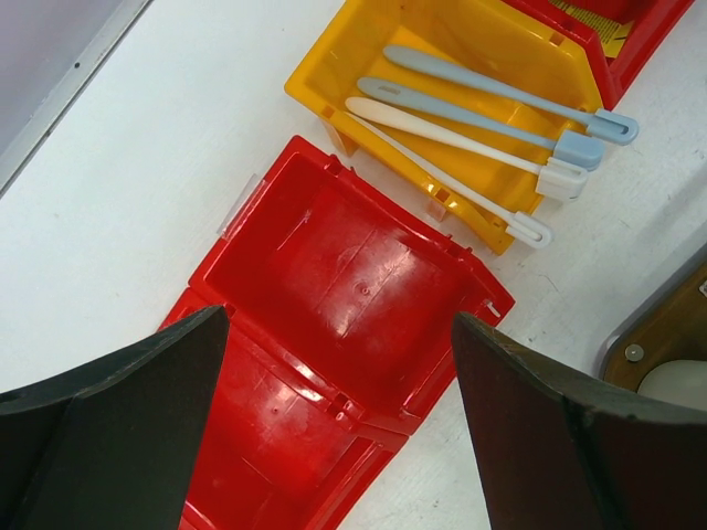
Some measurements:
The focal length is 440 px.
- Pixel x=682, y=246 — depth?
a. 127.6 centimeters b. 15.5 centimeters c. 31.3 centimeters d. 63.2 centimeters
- c
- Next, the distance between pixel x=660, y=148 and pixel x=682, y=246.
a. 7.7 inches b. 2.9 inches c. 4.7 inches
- b
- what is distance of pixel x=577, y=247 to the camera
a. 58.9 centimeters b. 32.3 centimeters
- b
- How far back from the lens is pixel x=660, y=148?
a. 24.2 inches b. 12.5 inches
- b
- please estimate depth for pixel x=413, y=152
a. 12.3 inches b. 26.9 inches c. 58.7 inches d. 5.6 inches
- a
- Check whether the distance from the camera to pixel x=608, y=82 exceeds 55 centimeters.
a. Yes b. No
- b
